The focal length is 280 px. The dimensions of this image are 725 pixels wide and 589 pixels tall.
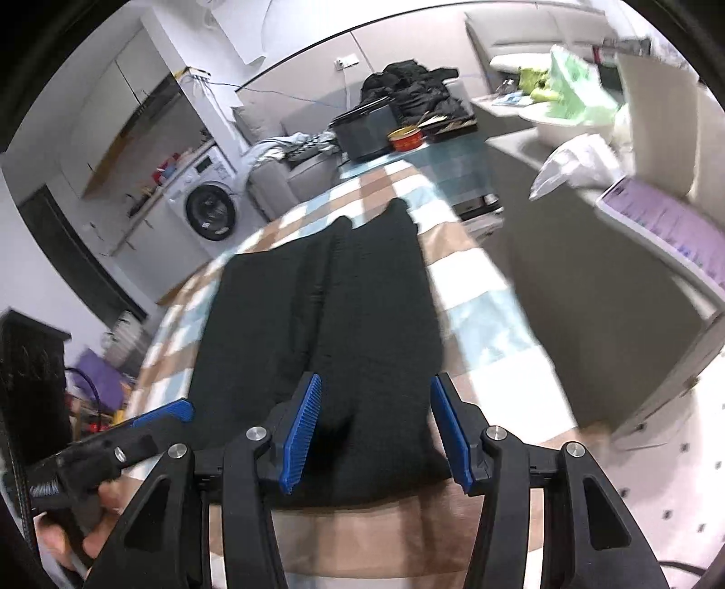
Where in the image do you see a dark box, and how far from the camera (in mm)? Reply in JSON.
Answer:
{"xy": [363, 134], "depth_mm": 938}

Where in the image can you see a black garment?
(345, 326)

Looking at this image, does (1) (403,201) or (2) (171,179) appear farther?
(2) (171,179)

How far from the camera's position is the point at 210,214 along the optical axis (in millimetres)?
2053

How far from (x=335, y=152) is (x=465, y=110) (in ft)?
2.717

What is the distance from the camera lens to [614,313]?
0.619ft

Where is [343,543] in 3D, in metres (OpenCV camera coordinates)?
(-0.020, 0.149, 0.133)

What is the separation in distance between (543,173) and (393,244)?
7.21 inches

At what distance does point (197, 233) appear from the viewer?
2.040 meters

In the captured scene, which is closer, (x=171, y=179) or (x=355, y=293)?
(x=355, y=293)

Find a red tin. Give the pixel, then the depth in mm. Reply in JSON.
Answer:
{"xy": [406, 138], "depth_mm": 883}

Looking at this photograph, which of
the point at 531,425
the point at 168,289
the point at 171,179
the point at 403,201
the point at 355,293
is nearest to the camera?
the point at 531,425

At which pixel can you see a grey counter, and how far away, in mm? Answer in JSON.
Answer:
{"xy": [589, 272], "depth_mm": 215}

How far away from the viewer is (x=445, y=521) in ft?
0.406

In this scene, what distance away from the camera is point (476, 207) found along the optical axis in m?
1.099

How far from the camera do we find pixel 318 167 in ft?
5.181

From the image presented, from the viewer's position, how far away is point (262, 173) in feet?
5.173

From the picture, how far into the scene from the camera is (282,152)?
1682 millimetres

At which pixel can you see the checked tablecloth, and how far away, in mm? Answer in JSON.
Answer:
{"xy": [476, 295], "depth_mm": 230}

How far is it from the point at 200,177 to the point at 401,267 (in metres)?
2.369

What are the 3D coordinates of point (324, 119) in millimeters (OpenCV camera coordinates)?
(-396, -1524, 1785)

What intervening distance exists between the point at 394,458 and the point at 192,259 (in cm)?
286.8

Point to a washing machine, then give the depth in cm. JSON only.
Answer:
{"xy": [206, 206], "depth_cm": 200.2}
